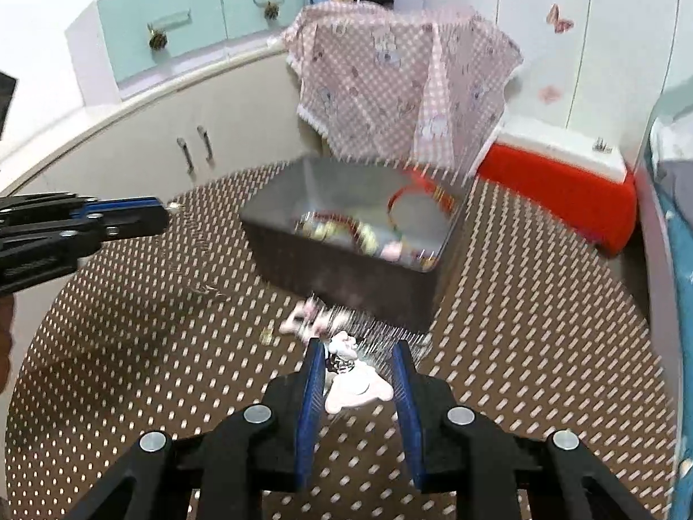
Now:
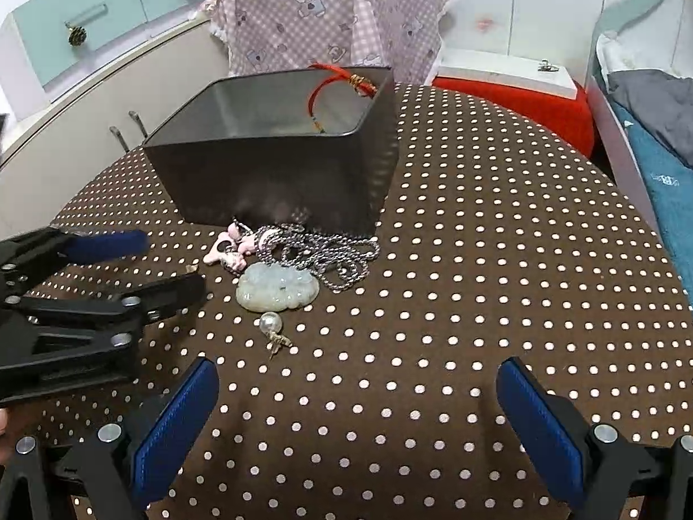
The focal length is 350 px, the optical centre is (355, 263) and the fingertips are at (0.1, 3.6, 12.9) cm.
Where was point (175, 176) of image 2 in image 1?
[259, 241]
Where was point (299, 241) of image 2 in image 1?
[366, 330]
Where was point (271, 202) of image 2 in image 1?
[346, 290]
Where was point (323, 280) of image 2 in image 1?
[381, 369]
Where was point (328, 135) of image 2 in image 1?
[411, 266]
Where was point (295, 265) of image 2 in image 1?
[360, 351]
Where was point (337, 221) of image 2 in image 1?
[402, 322]
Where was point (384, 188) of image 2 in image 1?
[444, 289]
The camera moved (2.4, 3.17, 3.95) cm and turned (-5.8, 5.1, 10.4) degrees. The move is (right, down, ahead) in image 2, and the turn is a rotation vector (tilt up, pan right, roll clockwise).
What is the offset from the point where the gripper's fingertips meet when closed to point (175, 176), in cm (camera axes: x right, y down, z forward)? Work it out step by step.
Match in image 1: (259, 241)
Lens distortion: too large to triangulate
Depth by eye: about 19.2 cm
Right of the camera: about -11.2 cm
Down from the camera: about -5.4 cm
Offset = (right, down, depth) - fingertips = (-11.2, -5.4, 19.2) - (0.1, 3.6, 12.9) = (-11.3, -9.0, 6.3) cm
Would the fingertips close on that exact spot? no
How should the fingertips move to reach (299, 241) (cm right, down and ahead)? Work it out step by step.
Match in image 1: (366, 330)
Lens distortion: small
Corrected for the turn = (366, 330) rotated by (5.8, -5.1, -10.4) degrees = (344, 294)
Parallax in y = 294 - 241 = 53 px
Pixels from centre = 294 - 263 = 31 px
Depth = (focal length * move down - pixels from centre * move ahead) / parallax = (350 * 3.17 - 31 * 3.95) / 53 = (1109.5 - 122.45) / 53 = 987.05 / 53 = 18.6 cm
Right of the camera = (x - centre x) * depth / focal length = (299 - 355) * 18.6 / 350 = -3.0 cm
Down from the camera = (y - centre y) * depth / focal length = (241 - 263) * 18.6 / 350 = -1.2 cm
Offset = (right, down, depth) - fingertips = (-3.0, -1.2, 18.6) - (0.1, 3.6, 12.9) = (-3.1, -4.8, 5.7) cm
Would the fingertips close on that exact spot? no
